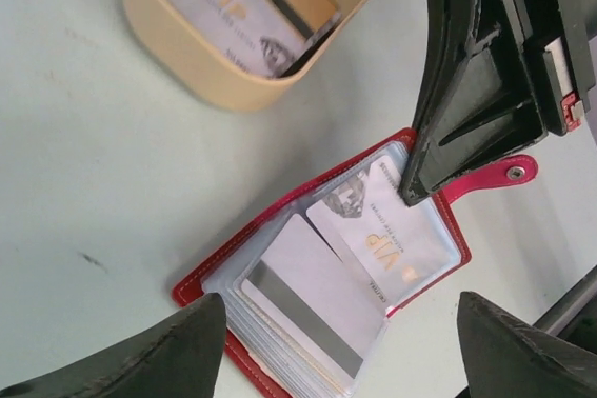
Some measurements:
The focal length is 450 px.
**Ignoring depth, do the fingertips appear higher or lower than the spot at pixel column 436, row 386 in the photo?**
higher

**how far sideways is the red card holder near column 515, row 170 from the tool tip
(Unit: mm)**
right 95 mm

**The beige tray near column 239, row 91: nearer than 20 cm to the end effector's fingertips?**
yes

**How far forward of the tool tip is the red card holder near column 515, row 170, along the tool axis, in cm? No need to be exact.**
11 cm

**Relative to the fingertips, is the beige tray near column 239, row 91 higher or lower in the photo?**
higher

